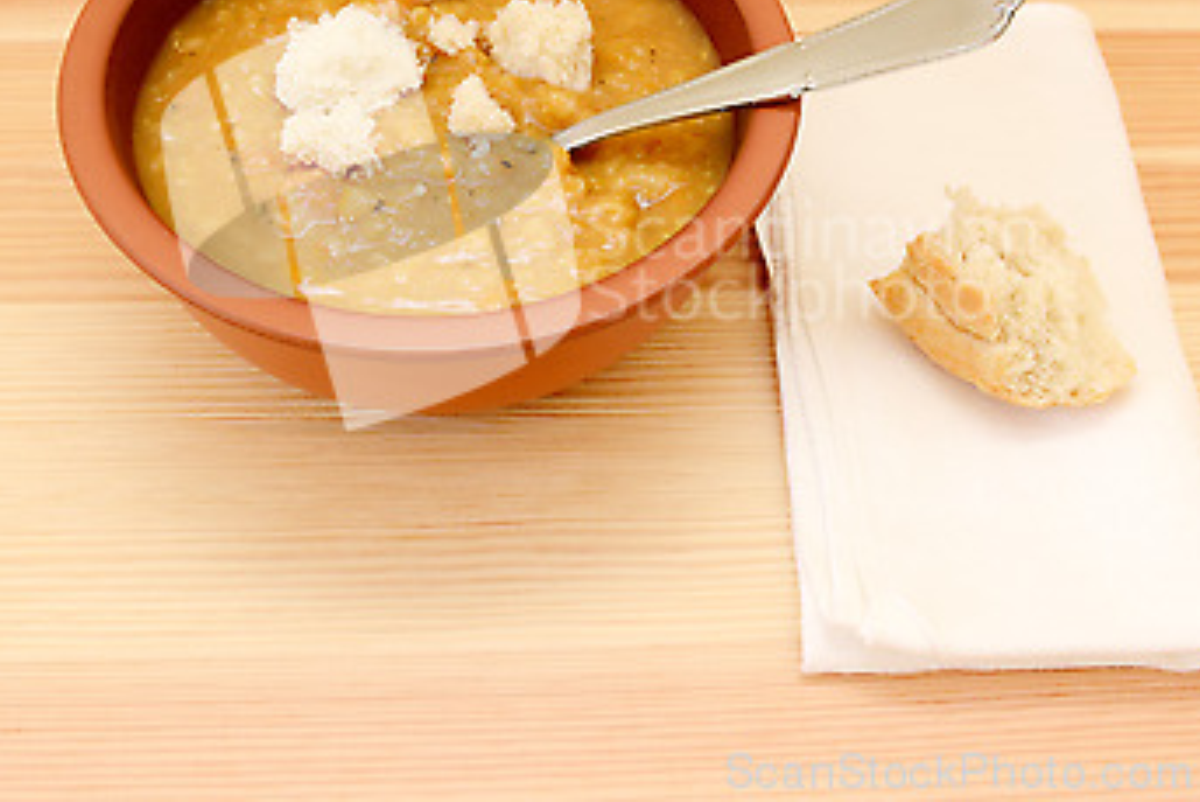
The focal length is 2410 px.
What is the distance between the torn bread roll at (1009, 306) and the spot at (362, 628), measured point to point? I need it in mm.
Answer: 153mm.
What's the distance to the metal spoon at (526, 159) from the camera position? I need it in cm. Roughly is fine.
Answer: 52cm.
